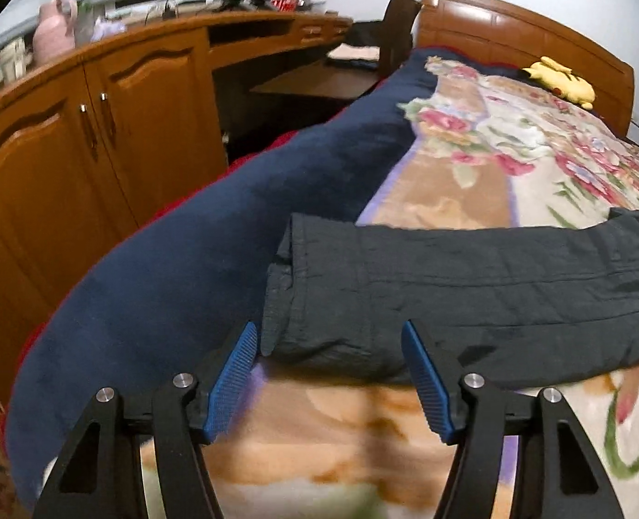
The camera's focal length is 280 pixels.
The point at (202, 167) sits seventy-seven centimetres from the camera.
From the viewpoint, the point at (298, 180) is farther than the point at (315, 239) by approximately seven centimetres.
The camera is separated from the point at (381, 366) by thirteen centimetres.
